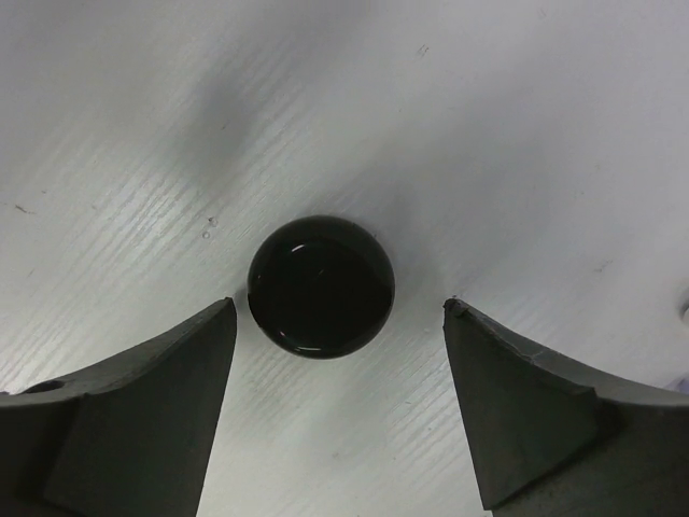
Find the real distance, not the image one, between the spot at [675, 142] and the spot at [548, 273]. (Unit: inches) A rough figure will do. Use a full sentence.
A string stretched from the spot at [675, 142] to the spot at [548, 273] would measure 2 inches.
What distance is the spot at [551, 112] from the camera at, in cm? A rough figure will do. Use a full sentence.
The spot at [551, 112] is at a depth of 14 centimetres.
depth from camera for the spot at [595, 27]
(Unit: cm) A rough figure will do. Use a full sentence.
The distance from the camera to the spot at [595, 27] is 13 centimetres.
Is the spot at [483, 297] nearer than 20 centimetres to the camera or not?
yes
